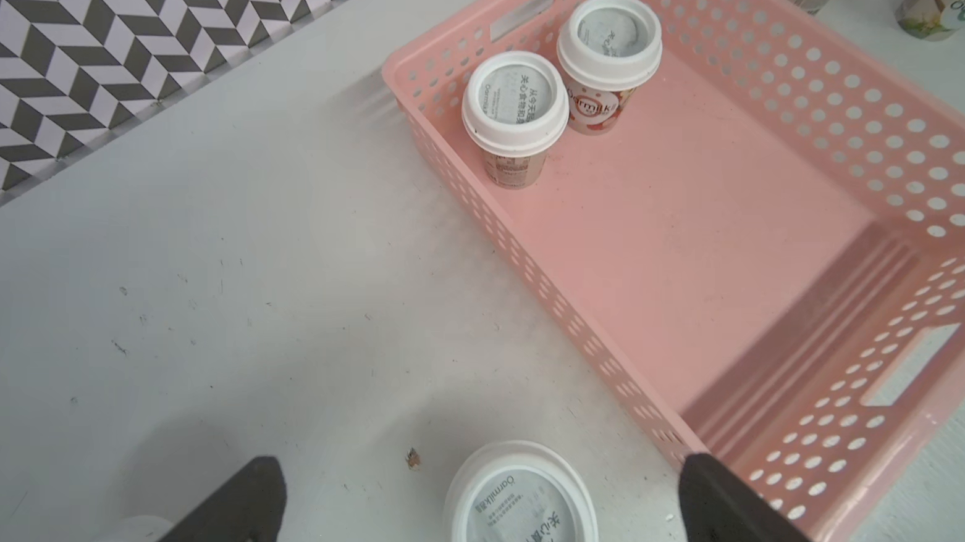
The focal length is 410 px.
**Question:** Estimate how much forward motion is left before the fingertips draw even with the pink basket at [760, 248]. Tell me briefly.
**Answer:** 20.3 cm ahead.

**Question:** How far apart sideways are the gripper tips and the yogurt cup at [608, 42], and in what direction? Tell me briefly.
**Answer:** About 11.1 cm right.

**Question:** Could you estimate how far the lid at [518, 99] is from the fingertips of the gripper? Tell me briefly.
**Answer:** 23.2 cm from the fingertips.

**Question:** Along the approach direction, how far is the yogurt cup at [608, 42] past the fingertips? Tell me briefly.
**Answer:** Approx. 26.6 cm.

**Question:** Looking at this frame, should the TCP go left to align with the pink basket at [760, 248]?
**Answer:** no

